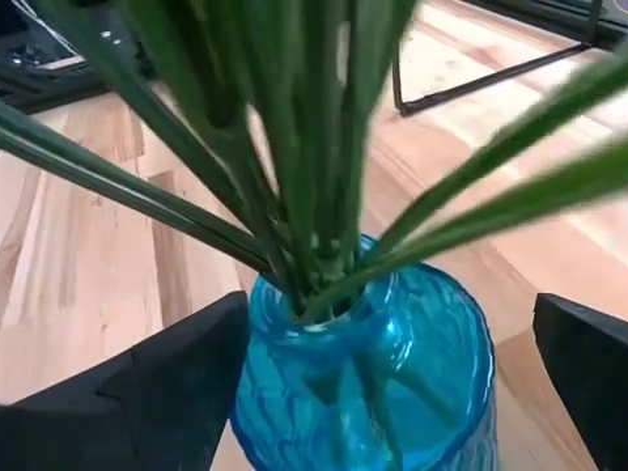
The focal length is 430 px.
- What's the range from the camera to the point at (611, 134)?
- It's 0.271 metres away.
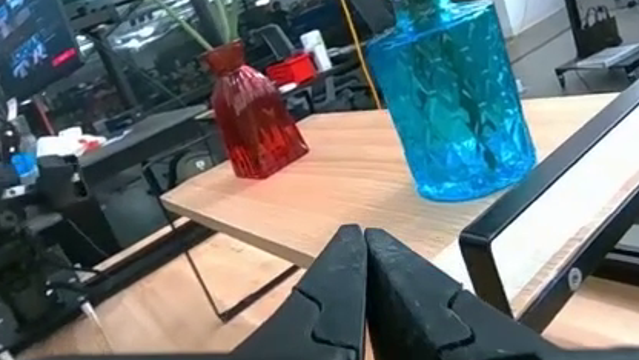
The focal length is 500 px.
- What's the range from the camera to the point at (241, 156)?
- It's 0.421 metres away.
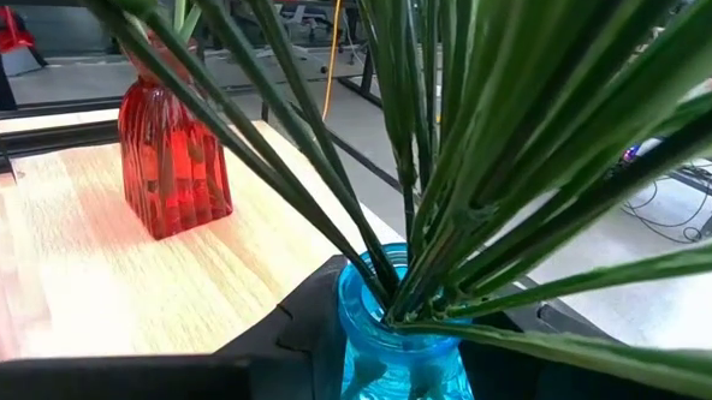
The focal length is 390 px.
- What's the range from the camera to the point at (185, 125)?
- It's 0.220 metres away.
